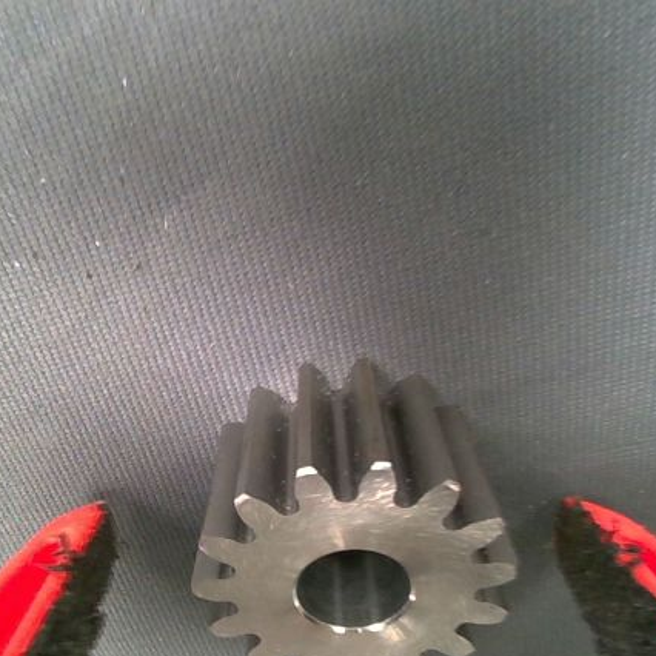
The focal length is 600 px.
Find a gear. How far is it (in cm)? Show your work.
Pixel: (305, 581)
Endpoints: (212, 495), (512, 558)
Span in pixels = sqrt((512 - 212)**2 + (558 - 495)**2) = 307 px
Real span ~ 4.1 cm
Distance from the camera = focal length * real span / span in pixels = 600 * 4.1 / 307 = 8.0 cm
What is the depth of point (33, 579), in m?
0.079
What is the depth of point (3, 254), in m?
0.077
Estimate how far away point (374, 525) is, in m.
0.075
